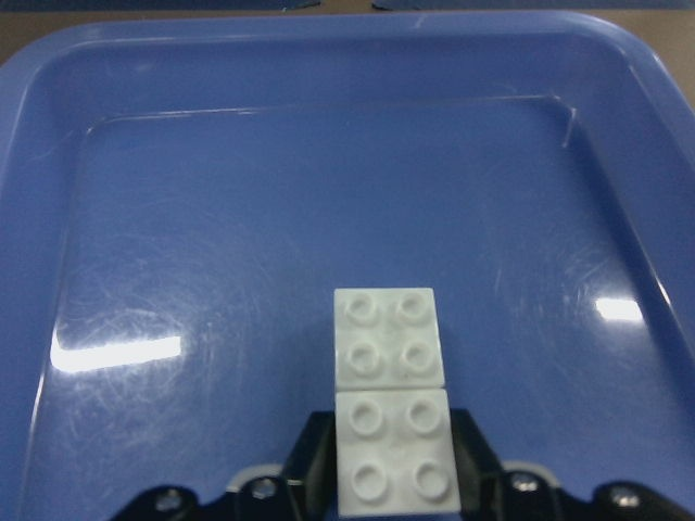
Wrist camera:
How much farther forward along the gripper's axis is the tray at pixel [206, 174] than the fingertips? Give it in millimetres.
54mm
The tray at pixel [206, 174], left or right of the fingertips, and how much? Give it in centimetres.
left: 7.0cm
